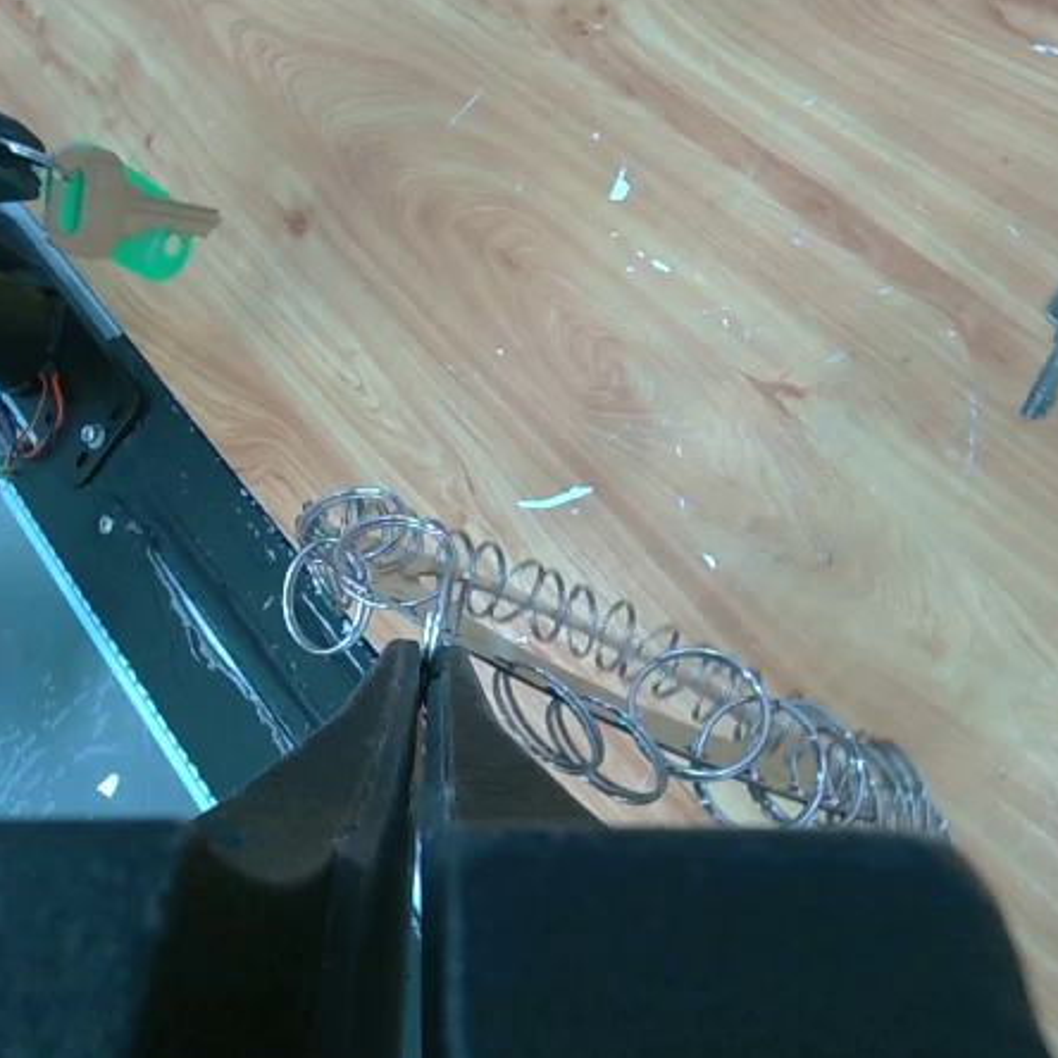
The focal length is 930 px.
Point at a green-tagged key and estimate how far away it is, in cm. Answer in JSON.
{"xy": [106, 213], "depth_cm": 21.5}
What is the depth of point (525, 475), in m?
0.408
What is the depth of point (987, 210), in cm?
33.4
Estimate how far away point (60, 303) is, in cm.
53.9
